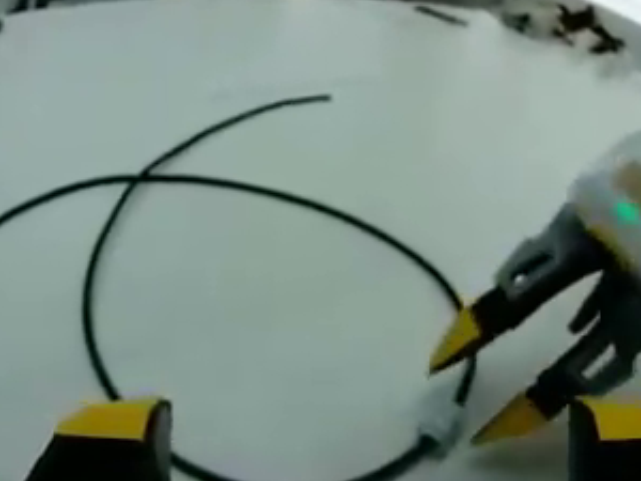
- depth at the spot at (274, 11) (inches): 37
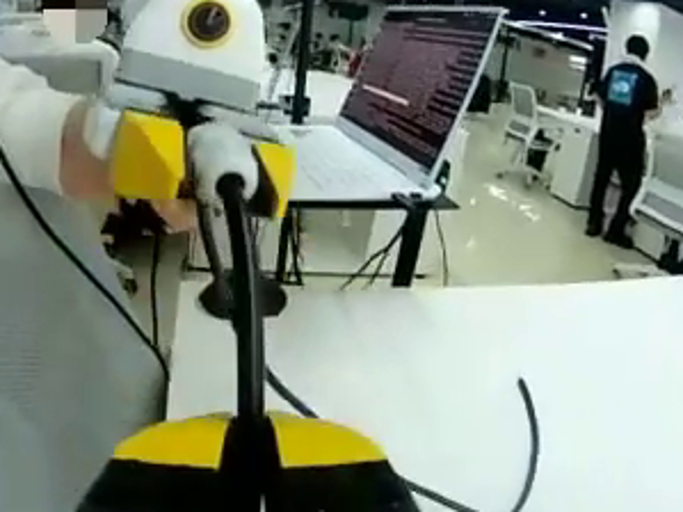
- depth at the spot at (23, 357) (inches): 10
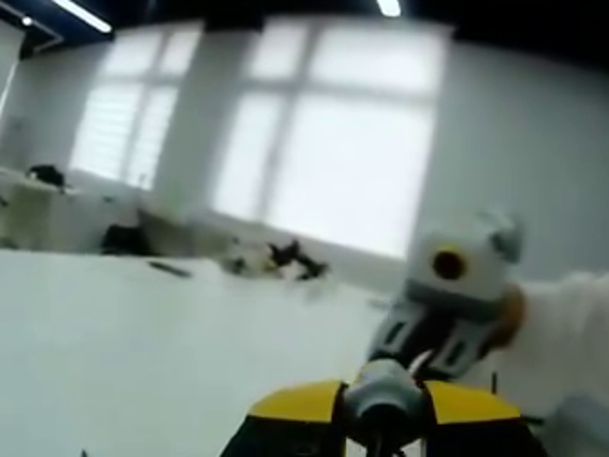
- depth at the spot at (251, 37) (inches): 118
